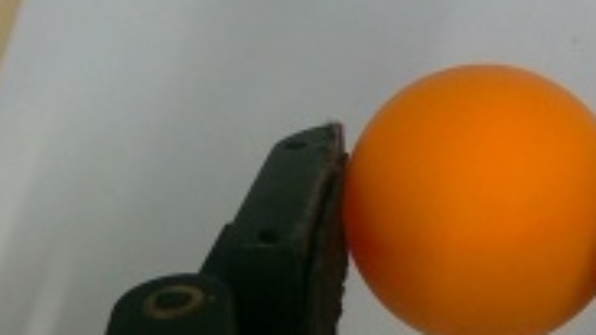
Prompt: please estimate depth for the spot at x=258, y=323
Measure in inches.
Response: Approximately 2.9 inches

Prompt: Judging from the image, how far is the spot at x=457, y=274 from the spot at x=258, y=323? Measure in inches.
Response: Approximately 0.9 inches

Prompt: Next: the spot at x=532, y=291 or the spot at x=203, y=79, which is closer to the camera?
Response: The spot at x=532, y=291

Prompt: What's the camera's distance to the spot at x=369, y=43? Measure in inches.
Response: Approximately 11.9 inches

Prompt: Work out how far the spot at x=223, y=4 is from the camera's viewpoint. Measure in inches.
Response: Approximately 12.7 inches

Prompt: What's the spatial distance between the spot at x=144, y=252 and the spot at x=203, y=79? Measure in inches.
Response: Approximately 3.3 inches

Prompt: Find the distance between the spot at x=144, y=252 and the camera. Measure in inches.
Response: Approximately 13.4 inches

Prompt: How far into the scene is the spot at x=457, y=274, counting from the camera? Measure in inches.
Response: Approximately 3.0 inches

